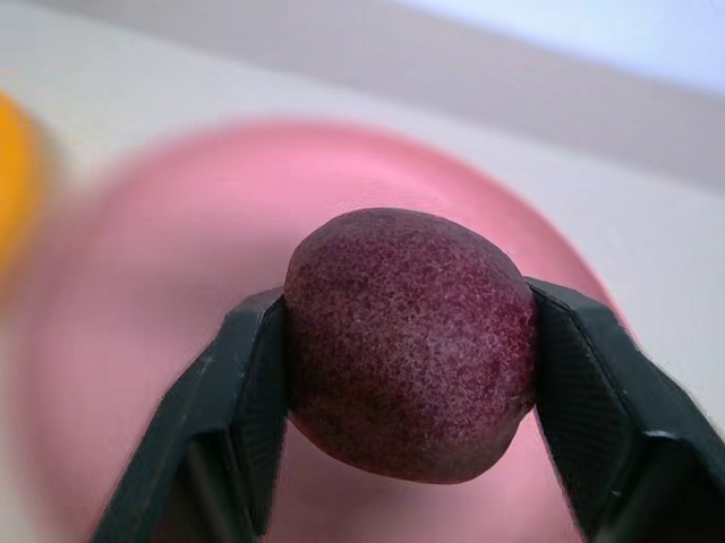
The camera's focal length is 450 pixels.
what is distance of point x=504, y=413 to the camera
Approx. 7.5 cm.
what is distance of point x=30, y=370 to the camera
Approx. 12.5 cm.
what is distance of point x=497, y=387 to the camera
Approx. 7.5 cm.
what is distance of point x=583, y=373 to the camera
Approx. 6.8 cm.
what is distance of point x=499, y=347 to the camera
Approx. 7.6 cm.
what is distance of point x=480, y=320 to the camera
Approx. 7.5 cm.
